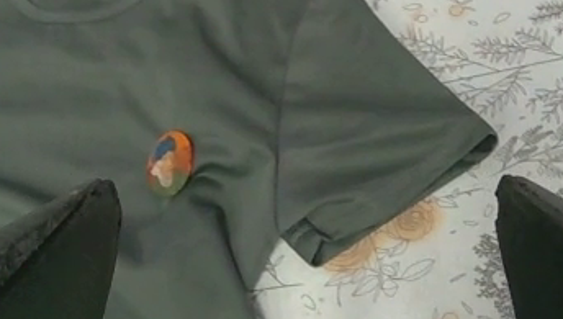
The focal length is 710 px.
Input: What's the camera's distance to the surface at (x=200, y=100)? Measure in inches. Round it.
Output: About 19 inches.
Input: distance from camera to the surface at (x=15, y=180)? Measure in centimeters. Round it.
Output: About 50 centimeters.
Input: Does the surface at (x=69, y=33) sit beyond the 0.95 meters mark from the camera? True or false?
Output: False.
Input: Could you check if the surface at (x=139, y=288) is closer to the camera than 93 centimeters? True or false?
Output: True.
